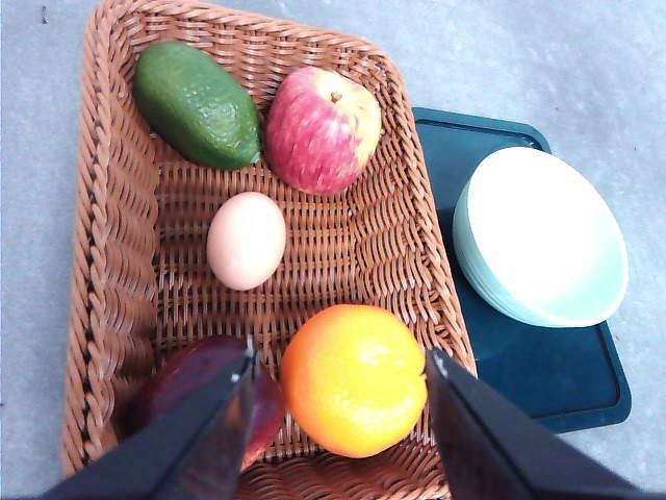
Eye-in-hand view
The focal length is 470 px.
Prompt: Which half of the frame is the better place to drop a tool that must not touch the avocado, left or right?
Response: right

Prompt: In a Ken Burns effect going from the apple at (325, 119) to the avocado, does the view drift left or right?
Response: left

